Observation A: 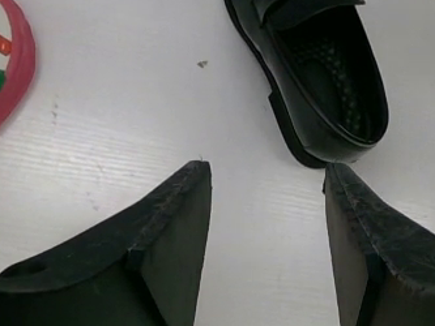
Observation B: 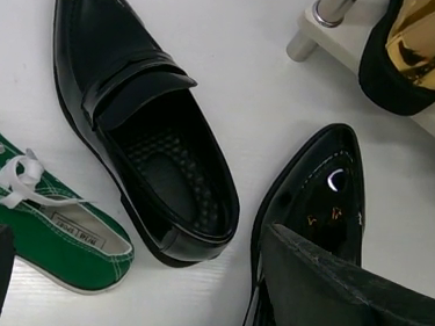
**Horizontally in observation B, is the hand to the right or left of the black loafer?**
right

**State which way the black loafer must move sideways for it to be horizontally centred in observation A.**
left

